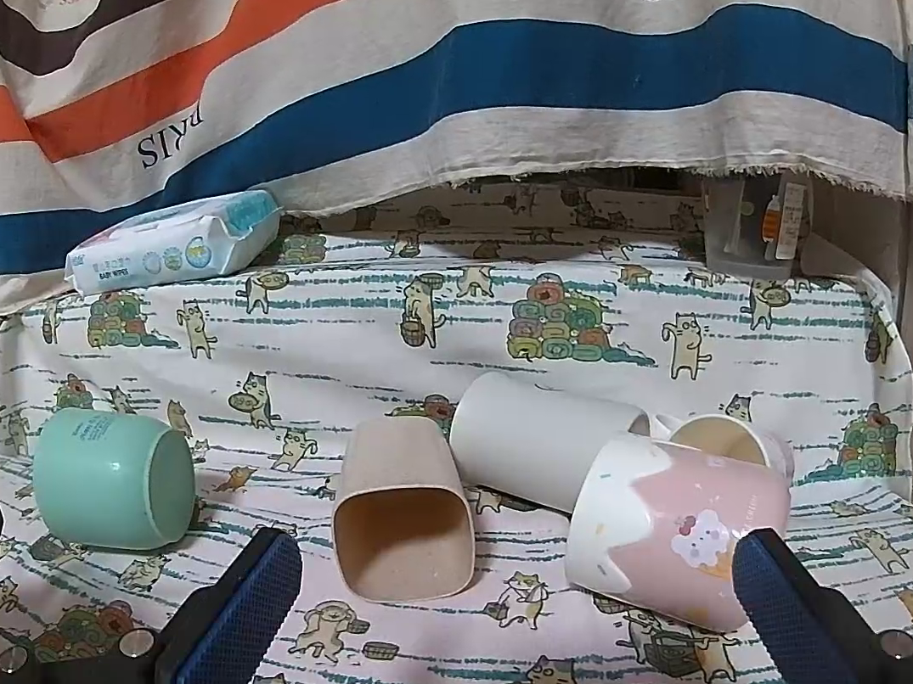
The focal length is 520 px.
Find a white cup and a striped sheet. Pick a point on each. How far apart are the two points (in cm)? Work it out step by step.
White cup: at (529, 442), depth ≈ 31.5 cm
Striped sheet: at (340, 8), depth ≈ 32.9 cm
Gap in the image plane ≈ 37.3 cm
Depth gap = 32.9 − 31.5 = 1.4 cm
Total distance = √(gap in the image plane² + depth gap²) = √(37.3² + 1.4²) = 37.3 cm
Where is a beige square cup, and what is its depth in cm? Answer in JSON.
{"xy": [402, 514], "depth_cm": 30.4}
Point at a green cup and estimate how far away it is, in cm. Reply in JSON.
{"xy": [115, 480], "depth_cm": 22.7}
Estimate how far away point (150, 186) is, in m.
0.435
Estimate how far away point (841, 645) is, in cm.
6.3
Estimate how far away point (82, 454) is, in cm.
22.2
